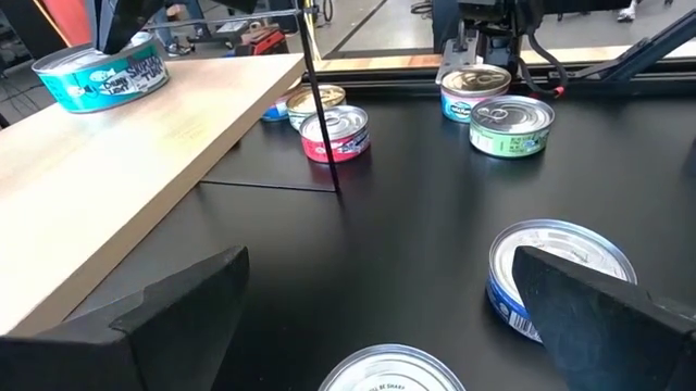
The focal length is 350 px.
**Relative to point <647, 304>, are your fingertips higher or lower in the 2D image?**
In the 2D image, the fingertips appear higher than point <647, 304>.

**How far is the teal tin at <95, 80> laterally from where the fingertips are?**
The off-center distance of the teal tin from the gripper centerline is 191mm to the left.

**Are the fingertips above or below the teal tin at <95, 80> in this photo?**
The fingertips appear below the teal tin at <95, 80> in the photo.

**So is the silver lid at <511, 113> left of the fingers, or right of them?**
The side of the gripper that the silver lid at <511, 113> is on is the right.

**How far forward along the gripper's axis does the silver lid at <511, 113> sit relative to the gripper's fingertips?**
The remaining forward travel before the fingers are even with the silver lid at <511, 113> is 310mm.

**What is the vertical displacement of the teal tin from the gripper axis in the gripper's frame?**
The vertical component of the teal tin's offset from the gripper axis, in the wrist image, is 50mm up.

